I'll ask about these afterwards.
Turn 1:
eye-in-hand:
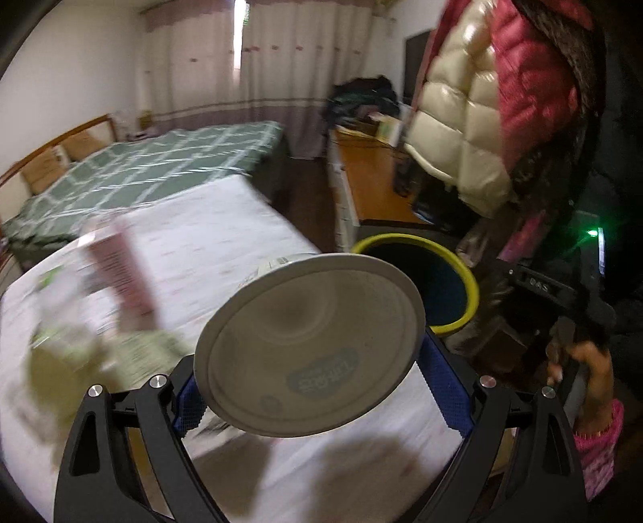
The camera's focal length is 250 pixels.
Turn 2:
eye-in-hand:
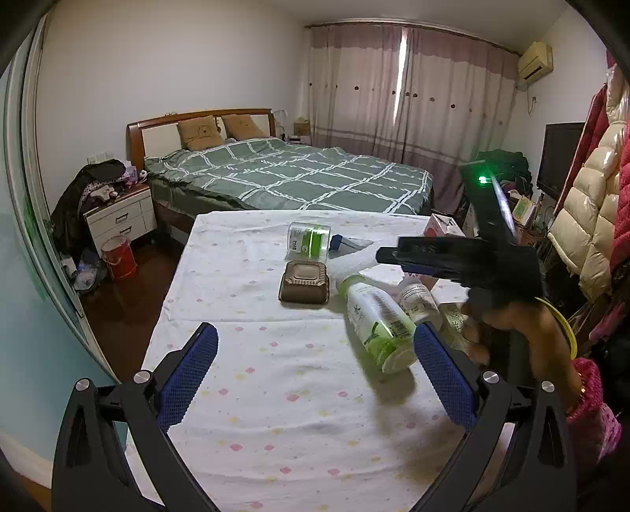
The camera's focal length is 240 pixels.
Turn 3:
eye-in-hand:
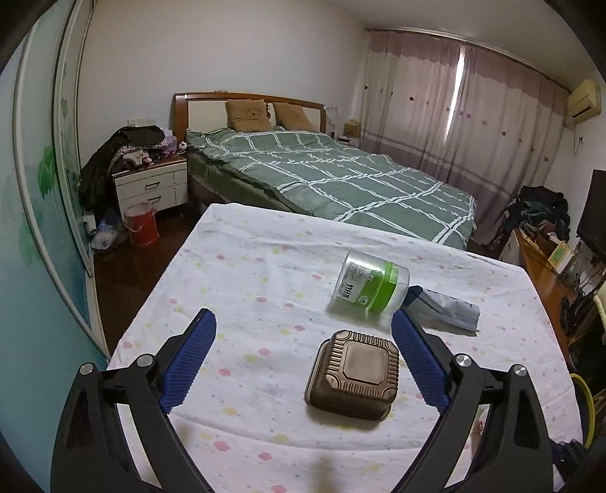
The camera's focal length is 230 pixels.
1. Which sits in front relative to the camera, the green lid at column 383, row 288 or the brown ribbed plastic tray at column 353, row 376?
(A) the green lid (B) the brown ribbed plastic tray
(B)
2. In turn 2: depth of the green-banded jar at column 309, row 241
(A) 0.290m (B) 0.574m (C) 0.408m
(C)
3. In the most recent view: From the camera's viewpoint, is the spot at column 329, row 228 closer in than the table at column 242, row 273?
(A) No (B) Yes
(A)
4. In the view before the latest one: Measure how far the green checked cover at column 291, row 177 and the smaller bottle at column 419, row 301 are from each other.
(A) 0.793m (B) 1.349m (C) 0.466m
(B)
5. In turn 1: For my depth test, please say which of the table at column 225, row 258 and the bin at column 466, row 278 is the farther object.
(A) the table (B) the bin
(B)
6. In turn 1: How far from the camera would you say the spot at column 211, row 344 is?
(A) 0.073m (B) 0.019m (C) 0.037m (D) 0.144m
(A)
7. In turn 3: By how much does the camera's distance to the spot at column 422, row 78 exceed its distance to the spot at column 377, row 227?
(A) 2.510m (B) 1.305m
(B)
